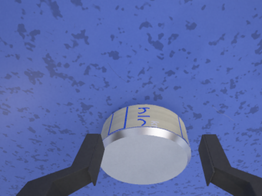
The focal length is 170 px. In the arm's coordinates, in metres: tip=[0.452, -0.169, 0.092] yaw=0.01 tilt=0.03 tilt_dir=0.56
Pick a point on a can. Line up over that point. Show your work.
Can: at (145, 145)
Where the gripper would land: (151, 133)
Offset right in the image ≈ -0.005 m
Offset up in the image ≈ -0.013 m
Image right, in the arm's axes = (cos(yaw), sin(yaw)) = (cos(0.01), sin(0.01)) = (1.000, 0.010)
Image up, in the arm's axes = (-sin(yaw), cos(yaw)) = (-0.010, 1.000)
Move = offset right × image right + offset up × image up = -0.005 × (1.000, 0.010) + (-0.013) × (-0.010, 1.000) = (-0.005, -0.013) m
New position = tip + move = (0.452, -0.169) + (-0.005, -0.013) = (0.447, -0.182) m
Distance to move = √((-0.005)² + (-0.013)²) = 0.014 m
Lined up to begin with (within 0.02 m)? 0.014 < 0.02, so yes
